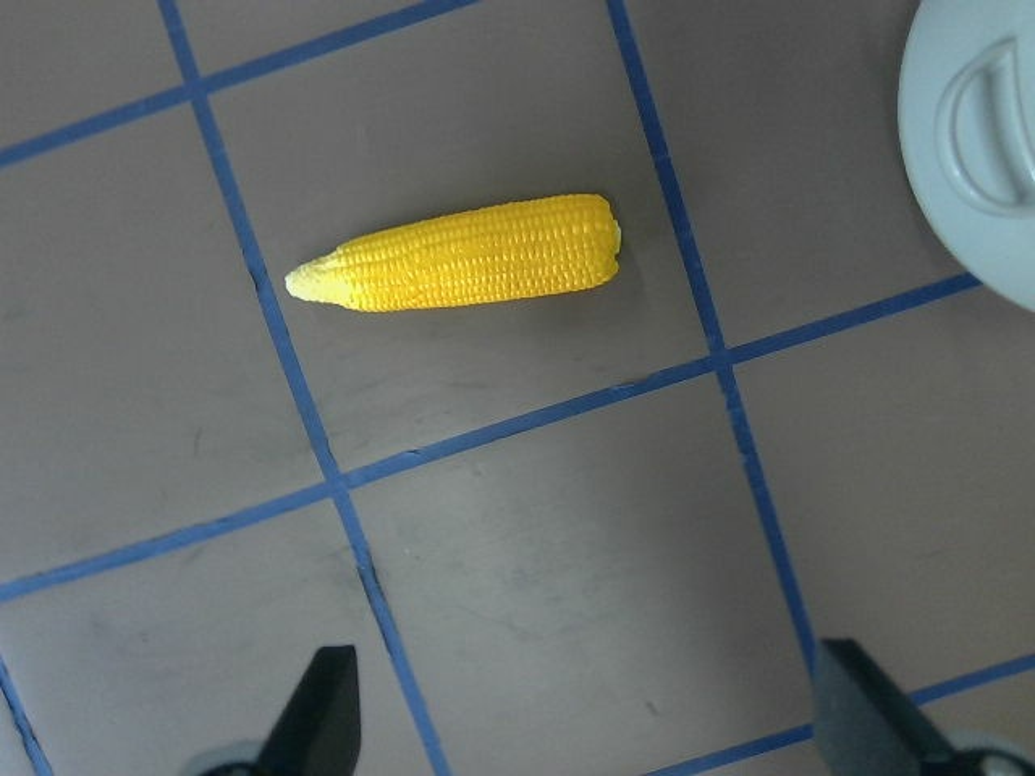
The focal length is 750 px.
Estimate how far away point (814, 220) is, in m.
0.42
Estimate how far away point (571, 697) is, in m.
0.46
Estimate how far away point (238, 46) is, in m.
0.42
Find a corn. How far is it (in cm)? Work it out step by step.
Location: (555, 243)
Opposite edges: (286, 284), (617, 235)
Size in the image = √((617 - 286)² + (284 - 235)²) = 335 px
Real size ≈ 18.0 cm
Distance = focal length · real size / size in the image = 750 · 18.0 / 335 = 40.3 cm
